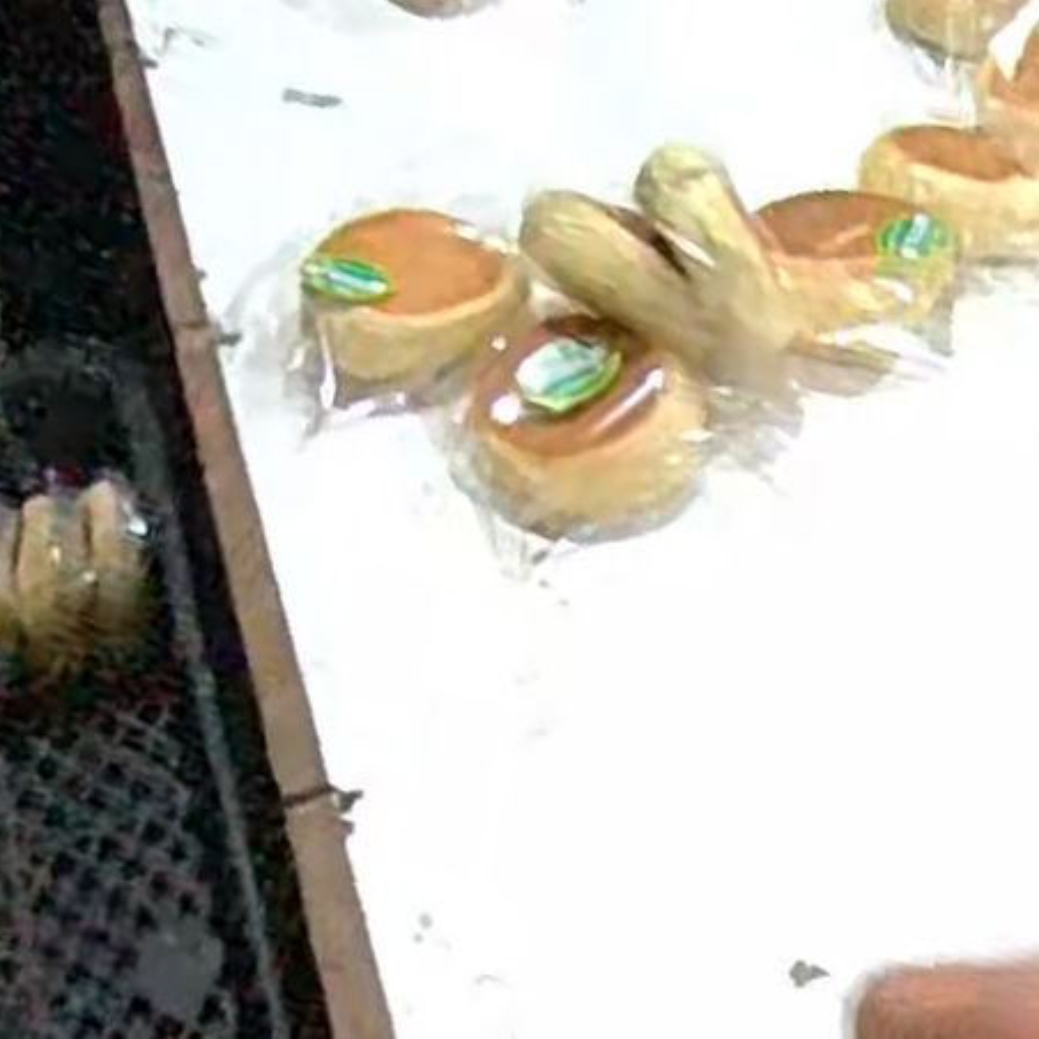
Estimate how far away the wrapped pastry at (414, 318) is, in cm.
70.4
